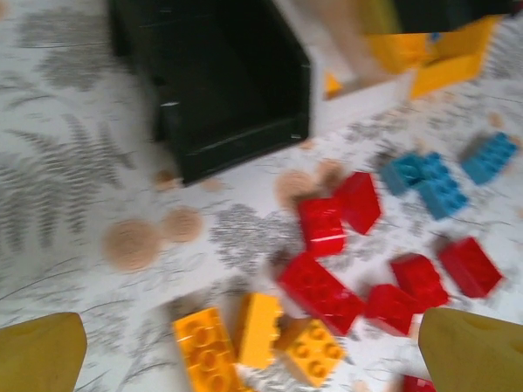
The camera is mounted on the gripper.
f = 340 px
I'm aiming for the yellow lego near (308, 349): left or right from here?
Right, judging by the image.
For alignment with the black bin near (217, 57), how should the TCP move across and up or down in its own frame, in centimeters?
Move 3.1 centimetres left and 5.4 centimetres up.
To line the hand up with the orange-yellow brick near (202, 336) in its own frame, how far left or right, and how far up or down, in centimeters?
You'd move 3.2 centimetres left and 11.1 centimetres down.
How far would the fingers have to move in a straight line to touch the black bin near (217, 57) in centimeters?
approx 29.2 centimetres
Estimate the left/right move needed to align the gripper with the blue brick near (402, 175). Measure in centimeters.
Best guess: 14.5 centimetres right.
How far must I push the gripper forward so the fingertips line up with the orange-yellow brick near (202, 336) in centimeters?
I'd say 9.8 centimetres.
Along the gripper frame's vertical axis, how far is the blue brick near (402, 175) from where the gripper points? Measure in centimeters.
It's 4.6 centimetres down.
